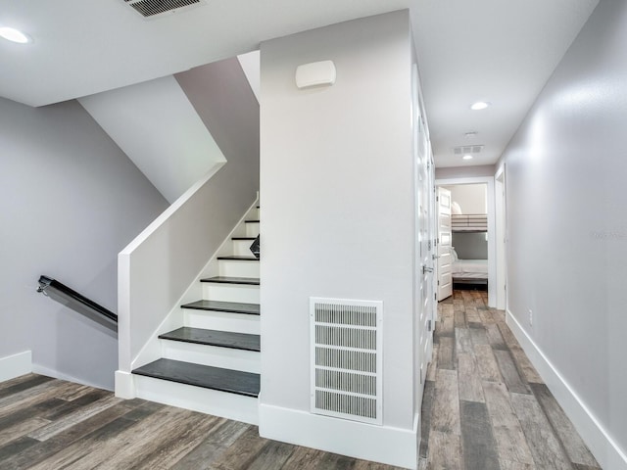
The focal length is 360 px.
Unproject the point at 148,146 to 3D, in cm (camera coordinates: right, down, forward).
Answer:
(-156, -84, 344)

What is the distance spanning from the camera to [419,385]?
2180mm

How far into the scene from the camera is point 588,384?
197 centimetres

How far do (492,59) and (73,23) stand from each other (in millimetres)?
2389

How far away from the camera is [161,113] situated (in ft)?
10.1

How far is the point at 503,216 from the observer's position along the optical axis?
5168 mm

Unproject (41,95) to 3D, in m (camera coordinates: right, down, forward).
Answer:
(-2.01, -1.03, 2.70)

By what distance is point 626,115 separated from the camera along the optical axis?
153cm

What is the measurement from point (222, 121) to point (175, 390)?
2.28 meters

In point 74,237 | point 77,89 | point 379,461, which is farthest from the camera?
point 74,237

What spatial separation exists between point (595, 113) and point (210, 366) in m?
2.65

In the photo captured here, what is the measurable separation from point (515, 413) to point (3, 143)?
4.04 m

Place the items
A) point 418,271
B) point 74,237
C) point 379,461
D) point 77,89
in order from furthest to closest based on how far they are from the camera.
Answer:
point 74,237
point 77,89
point 418,271
point 379,461

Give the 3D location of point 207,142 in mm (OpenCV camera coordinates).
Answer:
(-954, -831, 3268)

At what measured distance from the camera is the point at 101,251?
3.41 metres

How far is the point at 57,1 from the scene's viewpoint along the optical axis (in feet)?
5.51

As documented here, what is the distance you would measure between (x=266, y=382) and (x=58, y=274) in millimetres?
2195

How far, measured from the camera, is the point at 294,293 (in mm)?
1949

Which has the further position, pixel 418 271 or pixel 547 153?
pixel 547 153

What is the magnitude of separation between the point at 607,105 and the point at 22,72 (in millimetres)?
3378

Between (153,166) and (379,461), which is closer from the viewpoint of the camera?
(379,461)

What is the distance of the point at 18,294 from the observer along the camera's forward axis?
2793mm

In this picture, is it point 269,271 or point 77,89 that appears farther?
point 77,89
